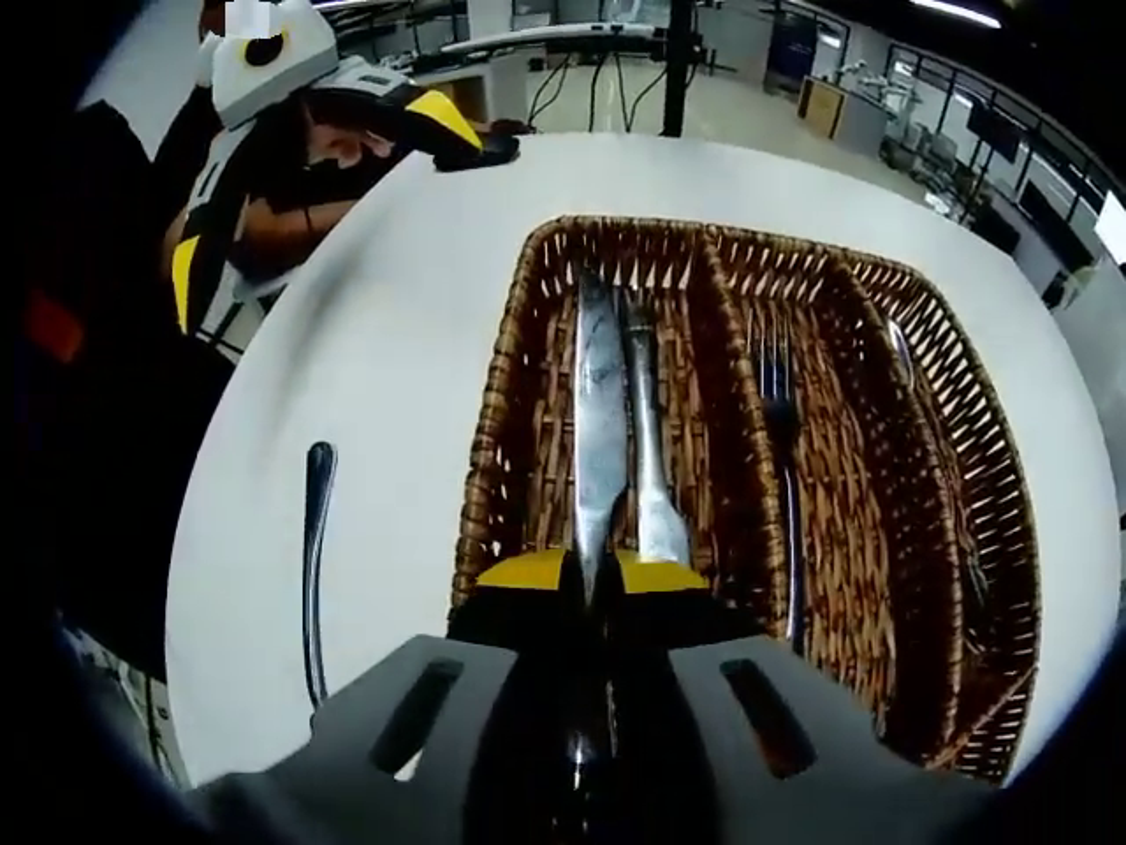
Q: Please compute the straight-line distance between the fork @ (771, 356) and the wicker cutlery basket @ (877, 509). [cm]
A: About 9.4 cm
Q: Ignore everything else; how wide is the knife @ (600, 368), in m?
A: About 0.020 m
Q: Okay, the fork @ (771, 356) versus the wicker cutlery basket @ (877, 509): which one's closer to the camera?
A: The wicker cutlery basket
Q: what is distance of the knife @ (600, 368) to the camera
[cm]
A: About 15.4 cm
